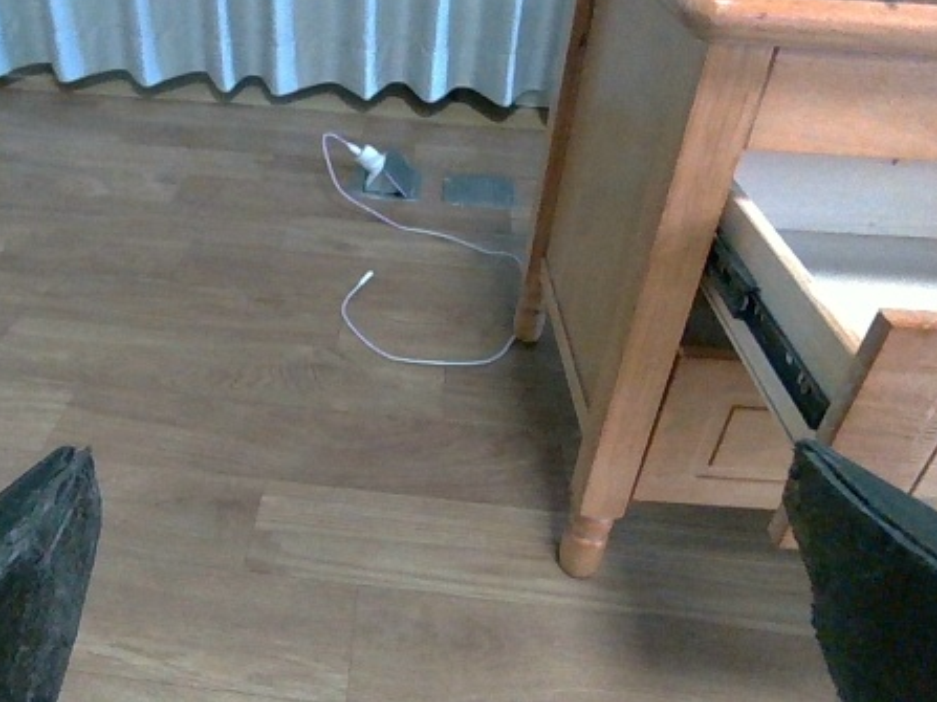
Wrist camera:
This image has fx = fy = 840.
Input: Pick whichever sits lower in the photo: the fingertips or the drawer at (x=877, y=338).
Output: the fingertips
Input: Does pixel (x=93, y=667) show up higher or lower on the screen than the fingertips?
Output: lower
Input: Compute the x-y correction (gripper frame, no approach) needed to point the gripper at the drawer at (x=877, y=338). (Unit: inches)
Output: 8.6 to the right, 4.6 down
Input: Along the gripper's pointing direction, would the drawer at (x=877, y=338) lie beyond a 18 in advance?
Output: nope
